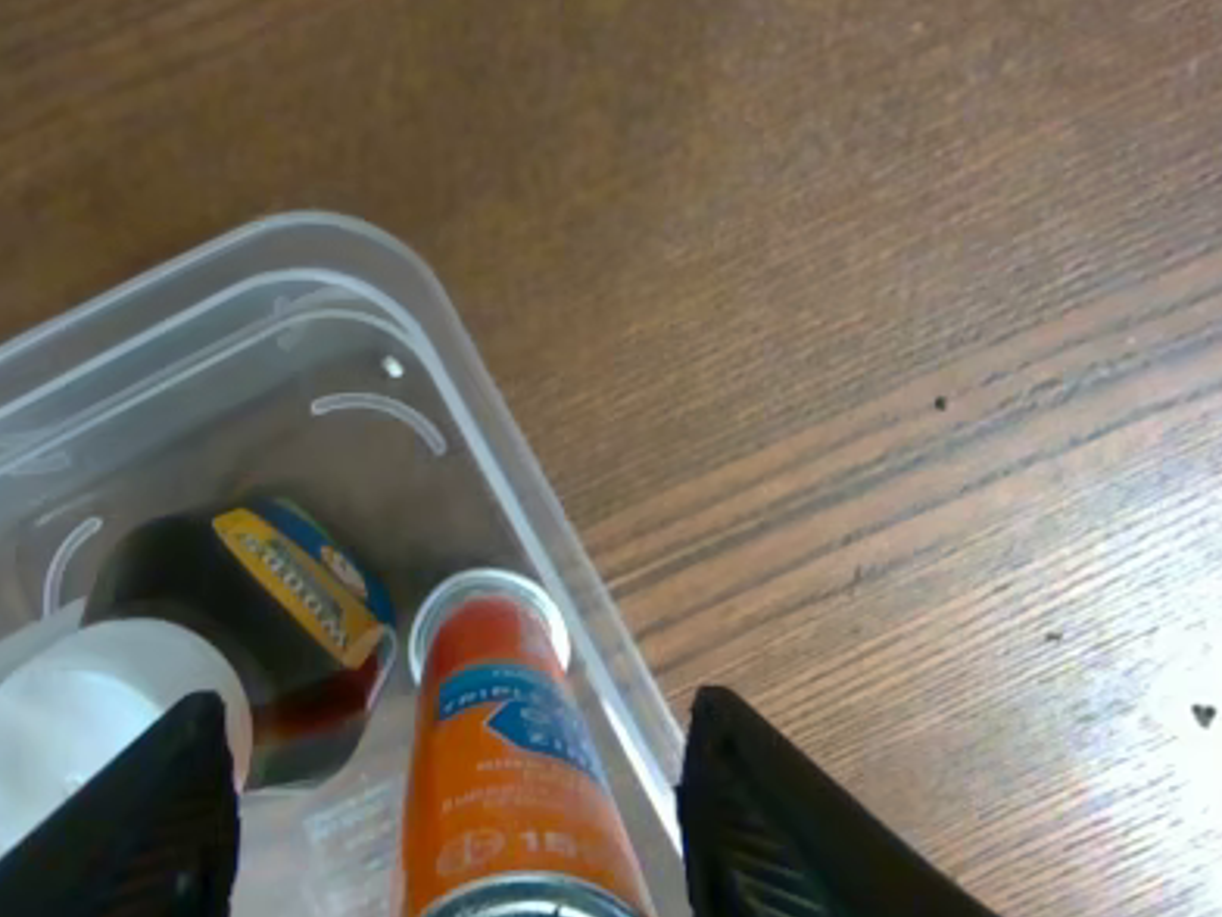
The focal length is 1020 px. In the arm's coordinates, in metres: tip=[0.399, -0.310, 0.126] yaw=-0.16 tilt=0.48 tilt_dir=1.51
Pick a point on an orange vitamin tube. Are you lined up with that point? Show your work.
Orange vitamin tube: pixel (515, 846)
Where the gripper would land: (492, 550)
Gap right in the picture ≈ 0.006 m
Gap up in the picture ≈ -0.010 m
Picture right, in the arm's axes = (cos(yaw), sin(yaw)) = (cos(-0.16), sin(-0.16)) = (0.987, -0.159)
Picture up, in the arm's axes = (-sin(yaw), cos(yaw)) = (0.159, 0.987)
Move = gap right × picture right + gap up × picture up = 0.006 × (0.987, -0.159) + (-0.010) × (0.159, 0.987) = (0.004, -0.011) m
New position = tip + move = (0.399, -0.310) + (0.004, -0.011) = (0.403, -0.321) m
Distance to move = √(0.004² + (-0.011)²) = 0.012 m
Lined up (within 0.02 m)? 0.012 < 0.02, so yes
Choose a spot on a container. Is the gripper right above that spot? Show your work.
Container: pixel (266, 369)
Where the gripper would land: (492, 550)
Gap right in the picture ≈ -0.051 m
Gap up in the picture ≈ 0.039 m
Picture right, in the arm's axes = (cos(yaw), sin(yaw)) = (cos(-0.16), sin(-0.16)) = (0.987, -0.159)
Picture up, in the arm's axes = (-sin(yaw), cos(yaw)) = (0.159, 0.987)
Move = gap right × picture right + gap up × picture up = -0.051 × (0.987, -0.159) + 0.039 × (0.159, 0.987) = (-0.044, 0.047) m
New position = tip + move = (0.399, -0.310) + (-0.044, 0.047) = (0.355, -0.263) m
Distance to move = √((-0.044)² + 0.047²) = 0.064 m
Lined up (within 0.02 m)? 0.064 ≥ 0.02, so no
